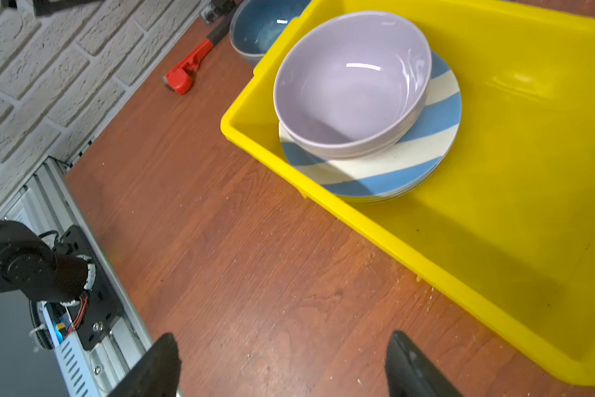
After a horizontal flip of this frame, like a selfie preview, where would the yellow plastic bin @ column 565, row 213 appear: right or left?
A. left B. right
A. left
Would pulling the yellow plastic bin @ column 565, row 213 to the left bring it closer to the centre of the photo?
A. no B. yes
B. yes
